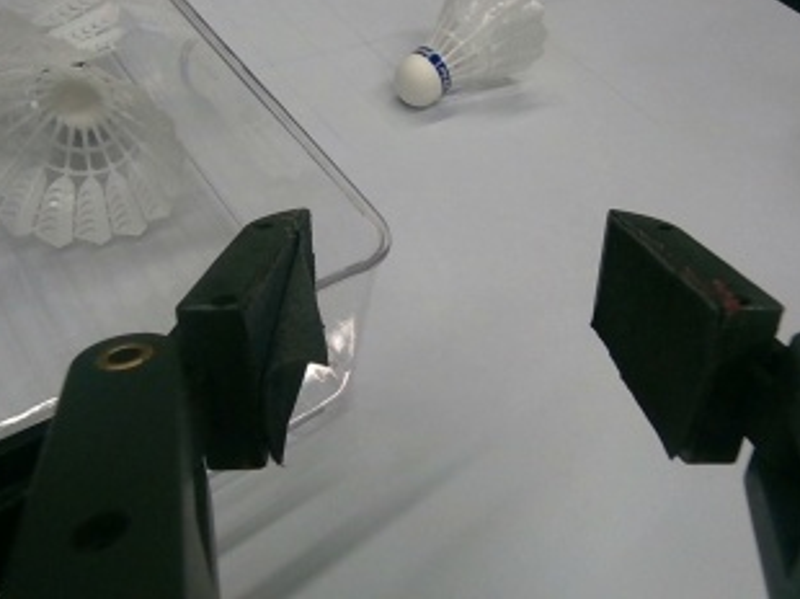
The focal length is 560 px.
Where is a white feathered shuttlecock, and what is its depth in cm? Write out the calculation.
Position in the image: (486, 45)
Edges: (407, 54), (542, 8)
Apparent size = √((542 − 407)² + (54 − 8)²) = 143 px
Actual size ≈ 7.2 cm
Distance = focal length × actual size ÷ apparent size = 560 × 7.2 ÷ 143 = 28.2 cm
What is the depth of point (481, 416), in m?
0.20
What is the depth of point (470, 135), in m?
0.29
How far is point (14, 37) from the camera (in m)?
0.18
